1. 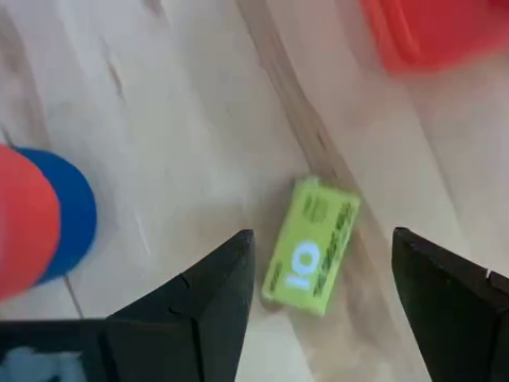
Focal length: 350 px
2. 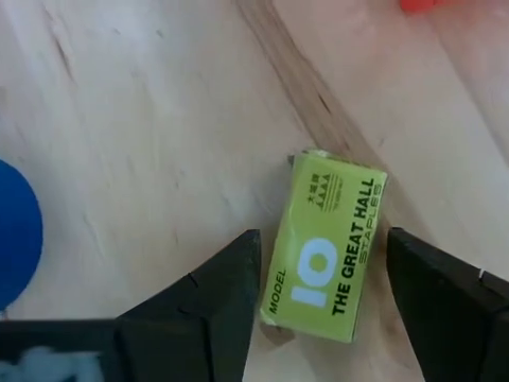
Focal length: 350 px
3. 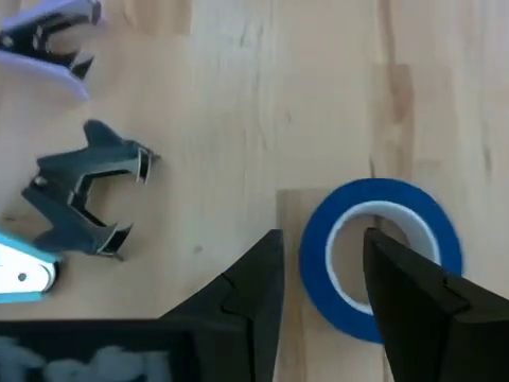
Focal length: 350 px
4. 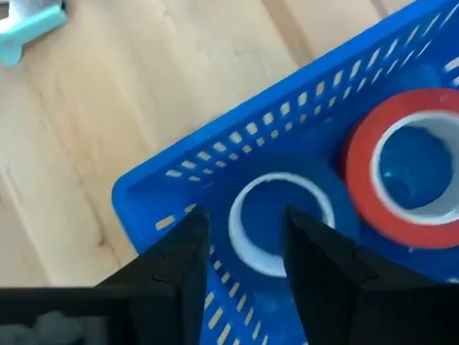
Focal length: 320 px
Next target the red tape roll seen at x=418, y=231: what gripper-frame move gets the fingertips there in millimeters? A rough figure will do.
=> 69 mm right, then 13 mm down, then 14 mm forward
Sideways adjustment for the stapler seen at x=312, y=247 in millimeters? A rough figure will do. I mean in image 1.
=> 5 mm left
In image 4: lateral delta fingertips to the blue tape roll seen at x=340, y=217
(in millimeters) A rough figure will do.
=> 41 mm right
